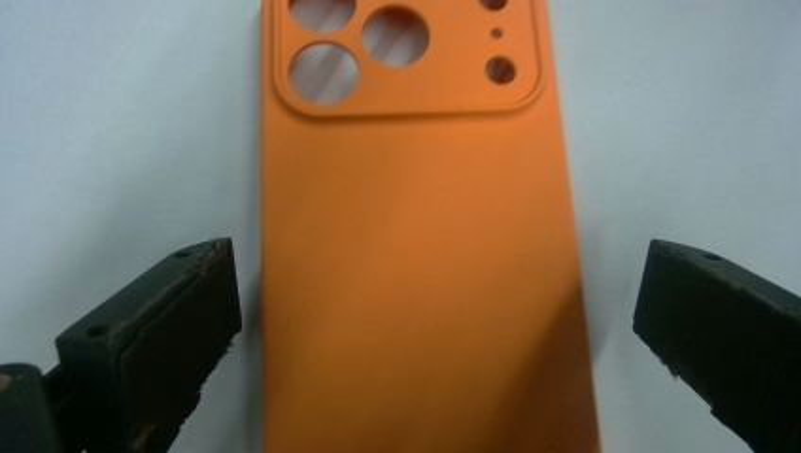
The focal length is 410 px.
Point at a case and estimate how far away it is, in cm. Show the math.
Position in the image: (416, 284)
Edge pixels: (264, 228), (574, 225)
Span in pixels = sqrt((574 - 264)**2 + (228 - 225)**2) = 310 px
Physical span ~ 7.2 cm
Depth = focal length * physical span / span in pixels = 410 * 7.2 / 310 = 9.5 cm
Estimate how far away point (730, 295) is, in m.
0.06
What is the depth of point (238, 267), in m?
0.10
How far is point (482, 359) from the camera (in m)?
0.09
